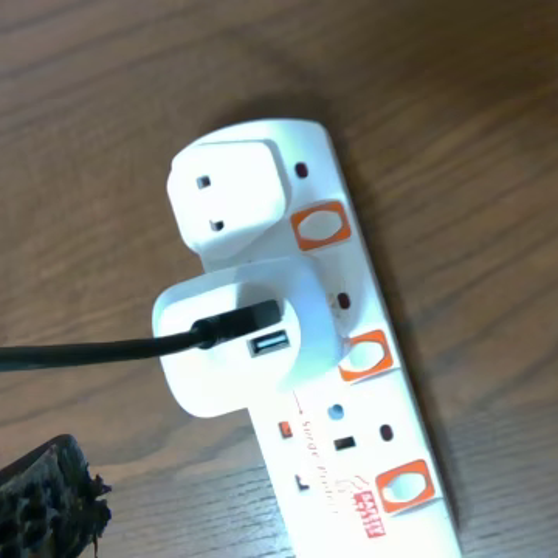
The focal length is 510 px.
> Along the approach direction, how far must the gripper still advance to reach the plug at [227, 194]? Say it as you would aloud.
One hundred twenty-six millimetres.
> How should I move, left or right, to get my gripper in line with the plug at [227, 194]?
Left.
